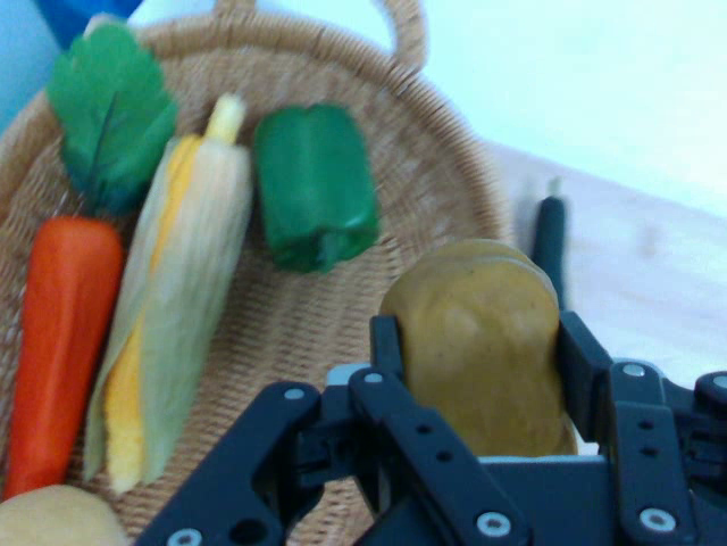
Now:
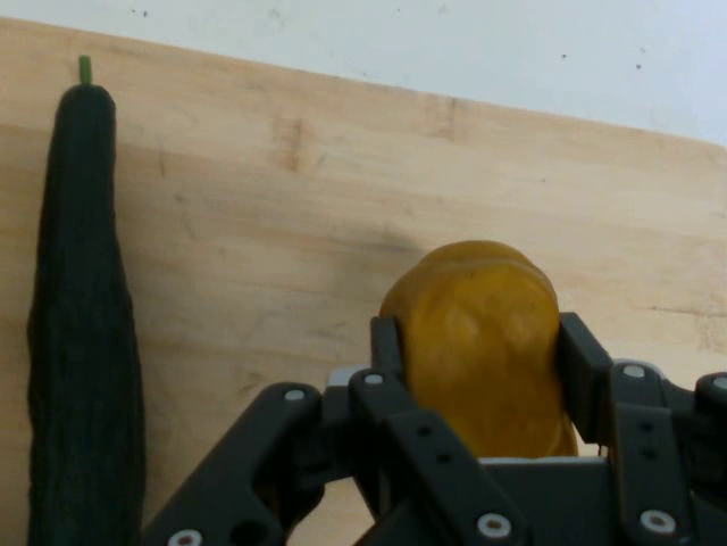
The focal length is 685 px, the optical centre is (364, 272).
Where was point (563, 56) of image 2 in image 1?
out of view
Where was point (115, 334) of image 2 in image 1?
hidden
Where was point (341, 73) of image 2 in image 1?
[671, 195]
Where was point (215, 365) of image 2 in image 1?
hidden
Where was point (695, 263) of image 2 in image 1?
out of view
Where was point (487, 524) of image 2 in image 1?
on the gripper
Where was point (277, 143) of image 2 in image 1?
[640, 239]
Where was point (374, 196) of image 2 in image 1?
[699, 280]
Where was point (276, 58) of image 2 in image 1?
[631, 181]
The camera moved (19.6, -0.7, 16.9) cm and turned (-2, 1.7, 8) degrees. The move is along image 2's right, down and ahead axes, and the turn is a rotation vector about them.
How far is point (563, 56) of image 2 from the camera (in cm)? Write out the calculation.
Match in image 1: out of view, so can't triangulate
Depth ≈ 32.8 cm
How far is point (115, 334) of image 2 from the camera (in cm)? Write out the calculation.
Match in image 1: hidden, so can't triangulate
Depth ≈ 23.2 cm
